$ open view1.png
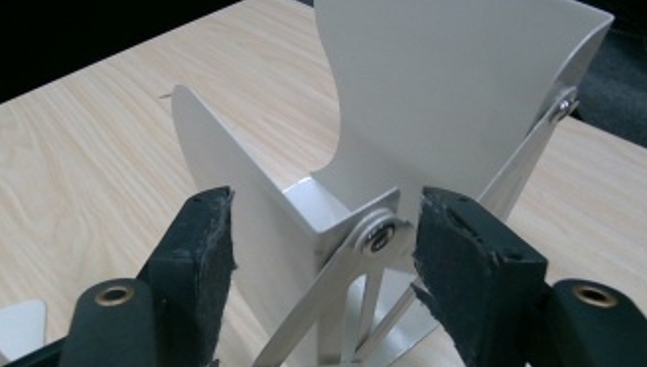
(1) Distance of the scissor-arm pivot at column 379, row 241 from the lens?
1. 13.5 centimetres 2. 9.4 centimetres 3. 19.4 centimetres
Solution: 2
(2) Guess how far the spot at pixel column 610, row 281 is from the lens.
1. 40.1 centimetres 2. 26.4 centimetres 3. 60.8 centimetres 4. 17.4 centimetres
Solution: 2
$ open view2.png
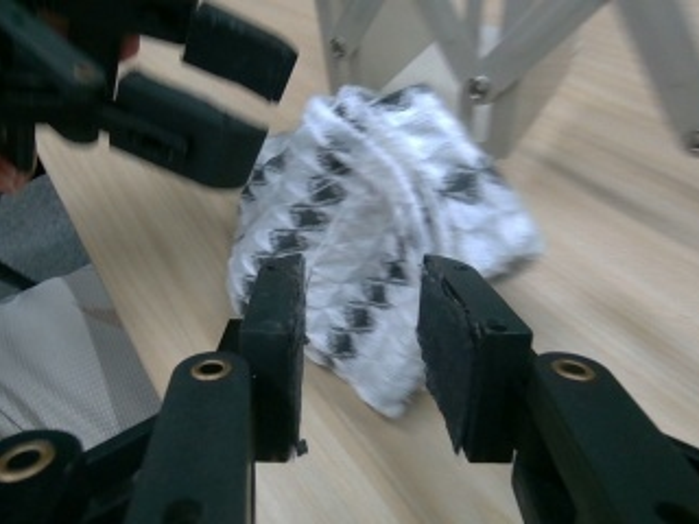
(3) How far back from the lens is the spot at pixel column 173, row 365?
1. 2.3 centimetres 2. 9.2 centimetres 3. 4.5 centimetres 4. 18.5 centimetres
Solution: 4
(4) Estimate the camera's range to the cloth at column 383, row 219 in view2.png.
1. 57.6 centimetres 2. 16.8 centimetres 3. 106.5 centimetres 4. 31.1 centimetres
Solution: 2
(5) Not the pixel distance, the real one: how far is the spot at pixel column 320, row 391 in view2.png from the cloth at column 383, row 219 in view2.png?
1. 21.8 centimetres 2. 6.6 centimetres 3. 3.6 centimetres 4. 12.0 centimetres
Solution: 2
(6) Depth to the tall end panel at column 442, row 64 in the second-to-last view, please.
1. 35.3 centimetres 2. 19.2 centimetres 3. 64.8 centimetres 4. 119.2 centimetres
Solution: 2
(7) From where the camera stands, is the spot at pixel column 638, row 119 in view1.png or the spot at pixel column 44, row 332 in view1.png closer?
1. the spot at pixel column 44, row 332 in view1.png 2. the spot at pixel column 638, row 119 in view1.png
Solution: 1
